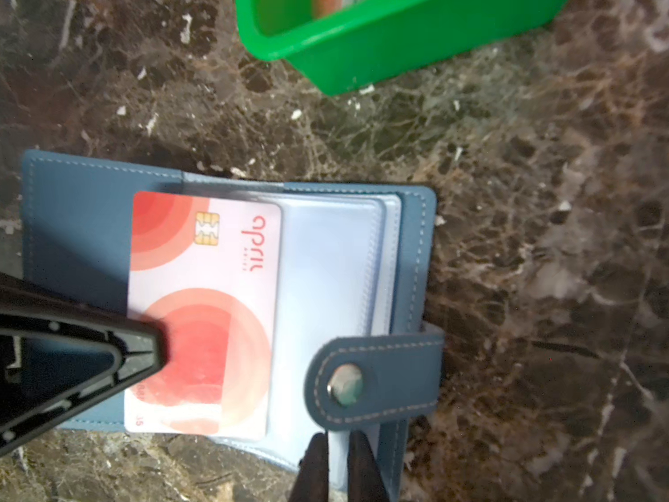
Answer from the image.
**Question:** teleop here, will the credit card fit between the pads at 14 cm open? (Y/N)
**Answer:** Y.

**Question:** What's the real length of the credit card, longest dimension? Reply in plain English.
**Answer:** It measures roughly 8.1 cm.

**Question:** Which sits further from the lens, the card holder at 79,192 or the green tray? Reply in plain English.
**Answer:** The card holder lies farther out.

